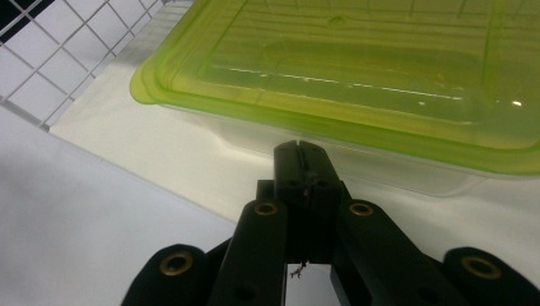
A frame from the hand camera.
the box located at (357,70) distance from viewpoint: 166 mm
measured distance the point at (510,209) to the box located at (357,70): 102 mm
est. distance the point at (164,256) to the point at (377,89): 139 mm
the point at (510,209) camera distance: 105 mm
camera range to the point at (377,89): 155 mm
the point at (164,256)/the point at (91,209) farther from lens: the point at (91,209)
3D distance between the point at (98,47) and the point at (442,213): 314 mm
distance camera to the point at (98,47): 271 mm
